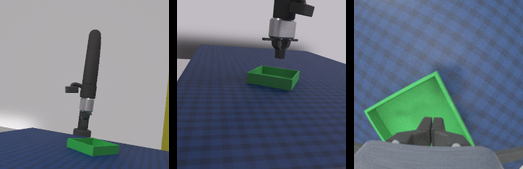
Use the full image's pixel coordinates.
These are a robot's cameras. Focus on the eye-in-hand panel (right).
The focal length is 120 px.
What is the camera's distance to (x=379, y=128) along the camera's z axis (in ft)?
0.577

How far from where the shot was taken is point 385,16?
17.3cm

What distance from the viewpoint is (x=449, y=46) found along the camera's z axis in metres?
0.176

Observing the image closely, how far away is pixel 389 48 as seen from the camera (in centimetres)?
18.0

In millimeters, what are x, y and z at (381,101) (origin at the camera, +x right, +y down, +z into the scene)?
(-80, 24, 162)

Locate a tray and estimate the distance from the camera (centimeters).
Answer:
(416, 108), 18.8 centimeters

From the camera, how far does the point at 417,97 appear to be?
185 millimetres

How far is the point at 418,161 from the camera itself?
4.4 cm

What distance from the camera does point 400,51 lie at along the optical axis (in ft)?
0.591

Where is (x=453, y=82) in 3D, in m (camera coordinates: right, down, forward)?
(0.022, -0.003, 0.183)

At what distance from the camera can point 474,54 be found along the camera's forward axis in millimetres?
176
